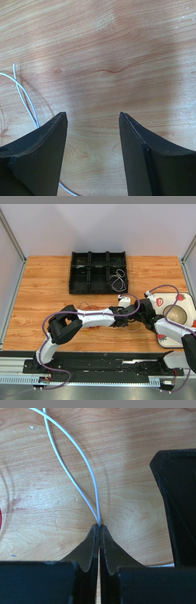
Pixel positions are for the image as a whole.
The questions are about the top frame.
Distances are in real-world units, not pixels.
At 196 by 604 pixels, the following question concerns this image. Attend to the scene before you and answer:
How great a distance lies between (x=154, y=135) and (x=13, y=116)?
0.17m

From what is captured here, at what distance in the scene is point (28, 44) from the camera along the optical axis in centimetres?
18.5

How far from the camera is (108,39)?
0.513ft

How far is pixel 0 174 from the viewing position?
5.1cm

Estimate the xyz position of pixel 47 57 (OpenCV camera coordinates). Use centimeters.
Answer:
(-5.2, -4.1, 17.9)

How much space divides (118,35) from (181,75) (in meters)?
0.06

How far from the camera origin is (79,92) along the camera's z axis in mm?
173

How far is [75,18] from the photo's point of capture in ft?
0.54

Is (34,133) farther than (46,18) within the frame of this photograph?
No

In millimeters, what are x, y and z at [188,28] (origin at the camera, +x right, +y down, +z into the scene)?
(69, -53, 135)

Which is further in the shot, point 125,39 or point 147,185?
point 125,39

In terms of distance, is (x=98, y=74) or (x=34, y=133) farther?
(x=98, y=74)

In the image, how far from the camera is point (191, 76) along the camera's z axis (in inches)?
5.47

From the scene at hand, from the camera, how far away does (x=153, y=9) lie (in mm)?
141

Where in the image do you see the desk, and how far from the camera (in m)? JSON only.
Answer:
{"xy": [150, 49], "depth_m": 0.146}

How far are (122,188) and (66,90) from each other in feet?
0.37

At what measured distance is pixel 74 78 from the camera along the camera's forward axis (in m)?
0.17

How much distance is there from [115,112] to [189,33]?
0.09 meters
